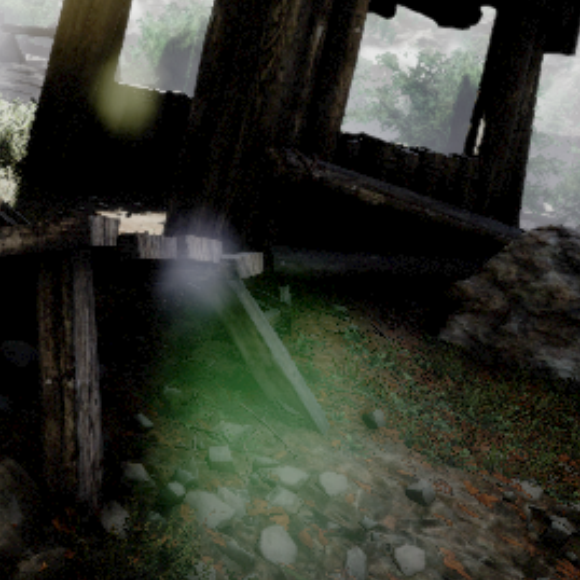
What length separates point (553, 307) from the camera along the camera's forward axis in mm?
4943

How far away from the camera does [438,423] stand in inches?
136

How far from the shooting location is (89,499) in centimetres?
213

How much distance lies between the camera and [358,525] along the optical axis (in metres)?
2.55

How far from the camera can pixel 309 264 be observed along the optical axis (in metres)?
4.99

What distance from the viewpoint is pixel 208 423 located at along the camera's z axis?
286cm

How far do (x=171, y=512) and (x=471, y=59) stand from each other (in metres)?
37.8

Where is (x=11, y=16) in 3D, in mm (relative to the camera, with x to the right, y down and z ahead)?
(-24857, -24427, 55389)

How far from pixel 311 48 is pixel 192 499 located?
3344 mm

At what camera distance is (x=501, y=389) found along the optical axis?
397 centimetres

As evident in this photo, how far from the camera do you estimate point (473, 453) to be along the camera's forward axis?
3.19m

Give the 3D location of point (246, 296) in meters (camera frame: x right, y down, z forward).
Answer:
(-0.22, 0.01, 3.22)

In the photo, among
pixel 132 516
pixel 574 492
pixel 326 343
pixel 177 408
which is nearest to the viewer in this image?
pixel 132 516

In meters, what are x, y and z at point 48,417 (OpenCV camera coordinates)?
(-0.75, 0.38, 2.12)

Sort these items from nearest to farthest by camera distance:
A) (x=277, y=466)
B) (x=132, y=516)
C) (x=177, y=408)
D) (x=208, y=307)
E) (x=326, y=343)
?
(x=132, y=516) → (x=277, y=466) → (x=177, y=408) → (x=208, y=307) → (x=326, y=343)

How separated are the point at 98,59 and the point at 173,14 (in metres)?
34.5

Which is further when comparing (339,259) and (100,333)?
(339,259)

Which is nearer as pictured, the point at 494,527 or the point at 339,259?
the point at 494,527

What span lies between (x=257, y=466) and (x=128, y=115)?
19.3 ft

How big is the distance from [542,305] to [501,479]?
6.90 ft

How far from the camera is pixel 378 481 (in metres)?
2.87

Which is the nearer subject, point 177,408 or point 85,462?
point 85,462

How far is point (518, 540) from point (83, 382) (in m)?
1.63
